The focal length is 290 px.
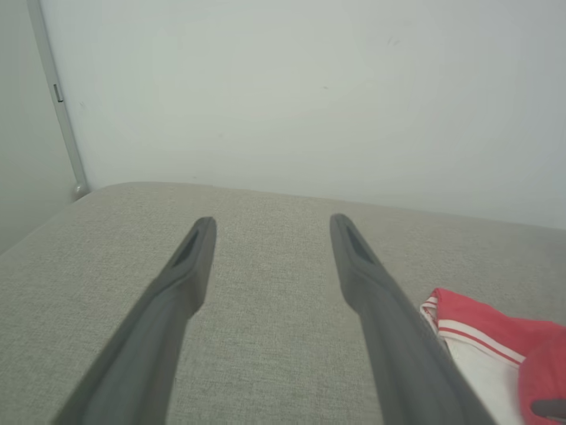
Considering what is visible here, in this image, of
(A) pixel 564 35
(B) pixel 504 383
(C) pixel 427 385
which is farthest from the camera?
(A) pixel 564 35

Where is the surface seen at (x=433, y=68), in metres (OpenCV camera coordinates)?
(0.279, -0.268, 0.519)

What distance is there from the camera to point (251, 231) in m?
0.384

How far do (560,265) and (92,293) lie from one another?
562mm

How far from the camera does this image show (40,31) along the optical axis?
526 millimetres

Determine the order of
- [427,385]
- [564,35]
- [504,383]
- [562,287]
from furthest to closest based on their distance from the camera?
[564,35] → [562,287] → [504,383] → [427,385]

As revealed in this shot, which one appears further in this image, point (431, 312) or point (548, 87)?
point (548, 87)

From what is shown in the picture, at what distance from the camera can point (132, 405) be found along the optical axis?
0.054m

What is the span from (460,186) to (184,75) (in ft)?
2.079

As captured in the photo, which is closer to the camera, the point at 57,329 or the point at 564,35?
the point at 57,329

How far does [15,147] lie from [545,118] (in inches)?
40.29

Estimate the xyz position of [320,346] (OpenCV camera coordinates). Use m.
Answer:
(0.032, 0.113, 0.248)

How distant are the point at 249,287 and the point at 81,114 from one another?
61.6 centimetres

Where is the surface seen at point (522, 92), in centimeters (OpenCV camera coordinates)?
(45.7, -22.8, 52.2)

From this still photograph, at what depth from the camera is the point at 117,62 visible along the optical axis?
571 millimetres

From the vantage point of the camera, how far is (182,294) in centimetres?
7.5

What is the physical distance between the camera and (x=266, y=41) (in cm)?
52.7

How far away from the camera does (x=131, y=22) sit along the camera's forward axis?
52.8cm

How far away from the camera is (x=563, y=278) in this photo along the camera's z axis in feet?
1.133

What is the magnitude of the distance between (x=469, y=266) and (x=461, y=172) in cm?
34.3

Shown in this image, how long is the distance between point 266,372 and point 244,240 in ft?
0.548

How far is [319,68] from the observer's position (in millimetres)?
541

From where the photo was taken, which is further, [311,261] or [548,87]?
[548,87]
